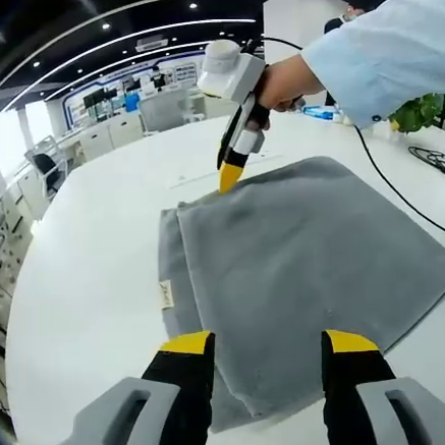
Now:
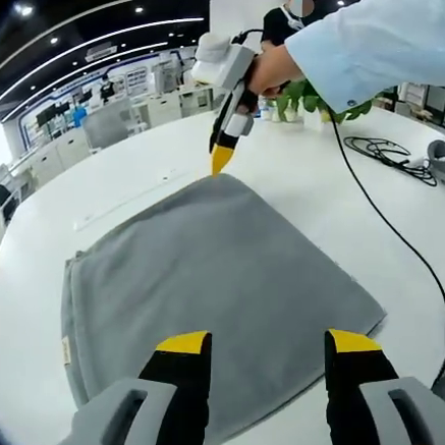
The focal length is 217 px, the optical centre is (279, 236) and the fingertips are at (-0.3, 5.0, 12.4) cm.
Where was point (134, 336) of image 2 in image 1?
[261, 283]
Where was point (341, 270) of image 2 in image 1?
[430, 239]
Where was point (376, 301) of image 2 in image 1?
out of view
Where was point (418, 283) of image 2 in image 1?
out of view
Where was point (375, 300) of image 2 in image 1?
out of view
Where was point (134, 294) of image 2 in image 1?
[263, 243]
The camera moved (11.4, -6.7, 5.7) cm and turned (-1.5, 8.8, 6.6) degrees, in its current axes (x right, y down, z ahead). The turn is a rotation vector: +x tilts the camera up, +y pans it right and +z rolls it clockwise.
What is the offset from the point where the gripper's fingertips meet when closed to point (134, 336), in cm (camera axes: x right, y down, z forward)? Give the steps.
Same point in image 1: (261, 283)
Lens distortion: too large to triangulate
Depth ~ 18.3 cm
Right of the camera ~ -16.2 cm
Down from the camera ~ 11.2 cm
From the fingertips = (right, down, depth) - fingertips = (-16.2, 11.2, 18.3) - (-0.3, 5.0, 12.4) = (-15.9, 6.2, 5.9) cm
If I closed now, would that point be between the fingertips? no
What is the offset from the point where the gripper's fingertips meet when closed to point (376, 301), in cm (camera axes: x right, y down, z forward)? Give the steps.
Same point in image 1: out of view, so can't triangulate
Depth ~ 21.7 cm
Right of the camera ~ 10.8 cm
Down from the camera ~ 7.3 cm
From the fingertips = (right, down, depth) - fingertips = (10.8, 7.3, 21.7) - (-0.3, 5.0, 12.4) = (11.1, 2.3, 9.3) cm
If I closed now, would that point be between the fingertips? no
